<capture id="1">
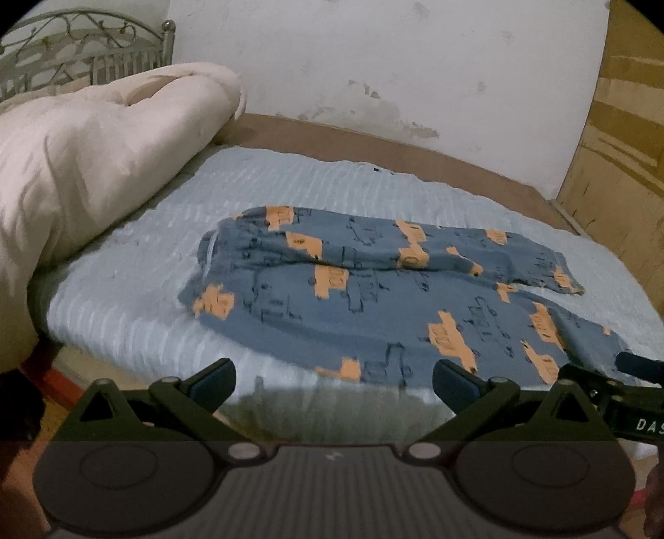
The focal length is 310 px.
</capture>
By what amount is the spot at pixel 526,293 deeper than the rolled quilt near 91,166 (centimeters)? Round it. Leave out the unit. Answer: 9
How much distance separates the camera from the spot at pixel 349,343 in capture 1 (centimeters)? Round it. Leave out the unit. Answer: 26
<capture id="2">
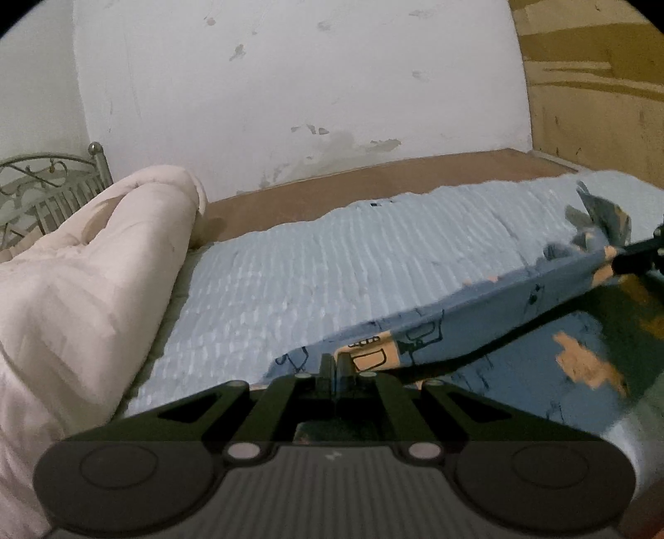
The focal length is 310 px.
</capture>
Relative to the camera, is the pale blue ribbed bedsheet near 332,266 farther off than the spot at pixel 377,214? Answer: No
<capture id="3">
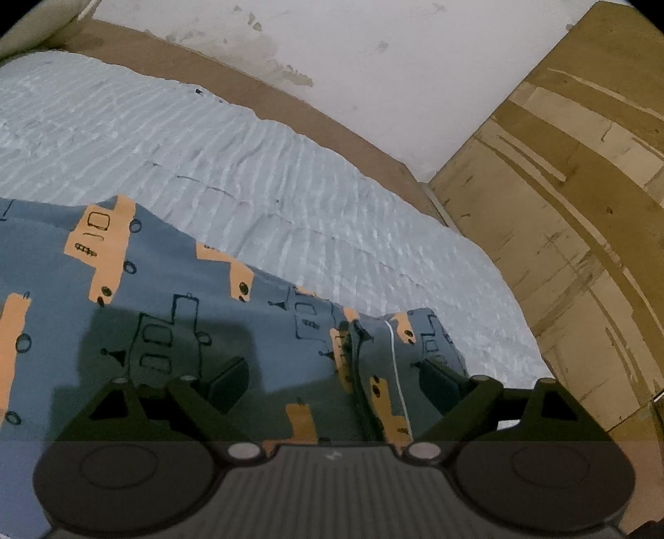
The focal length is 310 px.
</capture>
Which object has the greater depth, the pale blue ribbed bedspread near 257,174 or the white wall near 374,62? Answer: white wall
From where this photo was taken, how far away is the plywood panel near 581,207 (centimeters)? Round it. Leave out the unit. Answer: 71
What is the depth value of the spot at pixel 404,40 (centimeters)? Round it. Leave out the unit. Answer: 96
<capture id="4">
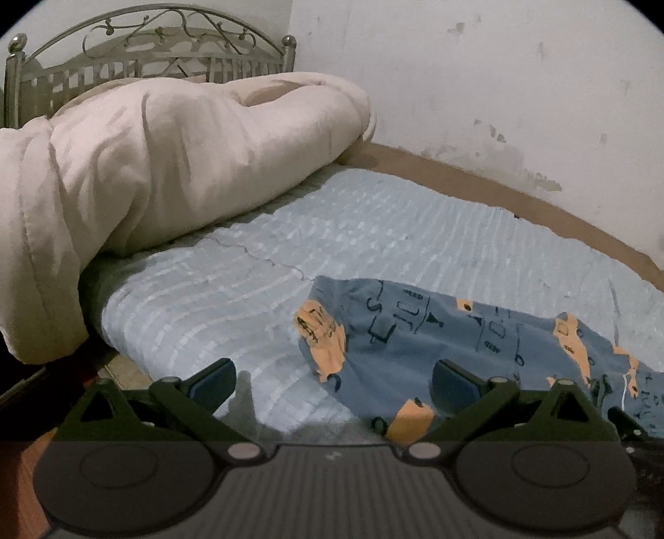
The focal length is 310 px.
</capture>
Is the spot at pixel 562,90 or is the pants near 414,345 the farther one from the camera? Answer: spot at pixel 562,90
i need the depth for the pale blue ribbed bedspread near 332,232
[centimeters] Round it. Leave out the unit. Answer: 38
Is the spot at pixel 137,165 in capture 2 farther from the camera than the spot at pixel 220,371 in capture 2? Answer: Yes
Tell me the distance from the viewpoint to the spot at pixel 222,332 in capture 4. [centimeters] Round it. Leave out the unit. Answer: 20
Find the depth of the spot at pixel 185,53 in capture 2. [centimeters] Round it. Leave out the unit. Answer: 103
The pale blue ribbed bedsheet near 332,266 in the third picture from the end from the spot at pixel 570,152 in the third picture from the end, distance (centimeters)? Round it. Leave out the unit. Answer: 130
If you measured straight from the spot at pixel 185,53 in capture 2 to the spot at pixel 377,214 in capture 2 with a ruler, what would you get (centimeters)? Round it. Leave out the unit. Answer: 134
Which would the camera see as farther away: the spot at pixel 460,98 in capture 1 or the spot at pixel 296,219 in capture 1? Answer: spot at pixel 460,98 in capture 1
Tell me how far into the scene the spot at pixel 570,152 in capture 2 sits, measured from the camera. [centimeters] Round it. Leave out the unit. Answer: 97
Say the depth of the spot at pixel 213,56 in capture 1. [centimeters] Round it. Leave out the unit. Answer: 122
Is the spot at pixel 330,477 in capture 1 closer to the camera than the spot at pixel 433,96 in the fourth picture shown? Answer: Yes
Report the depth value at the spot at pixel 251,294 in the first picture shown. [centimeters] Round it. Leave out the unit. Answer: 29
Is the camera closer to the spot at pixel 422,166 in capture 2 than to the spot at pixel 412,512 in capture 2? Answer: No
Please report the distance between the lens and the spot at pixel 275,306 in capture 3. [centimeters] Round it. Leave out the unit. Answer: 22
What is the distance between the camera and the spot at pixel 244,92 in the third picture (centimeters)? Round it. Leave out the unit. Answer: 77
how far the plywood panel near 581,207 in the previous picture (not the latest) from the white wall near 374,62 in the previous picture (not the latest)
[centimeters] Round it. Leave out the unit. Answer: 98
